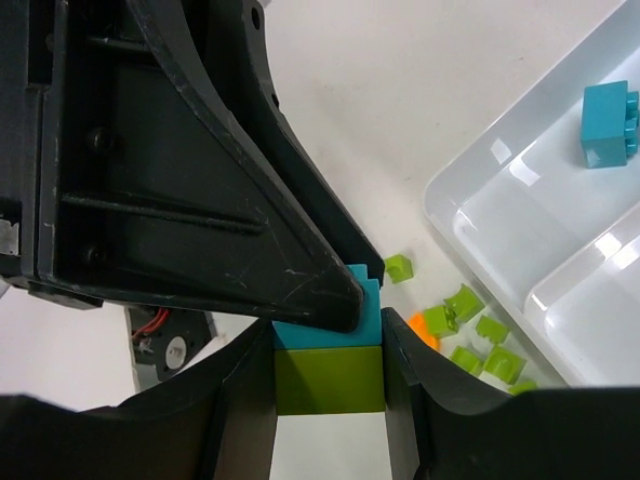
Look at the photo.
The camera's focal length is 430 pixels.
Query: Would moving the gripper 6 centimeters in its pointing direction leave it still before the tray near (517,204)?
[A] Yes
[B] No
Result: A
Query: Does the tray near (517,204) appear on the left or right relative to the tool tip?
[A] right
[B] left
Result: A
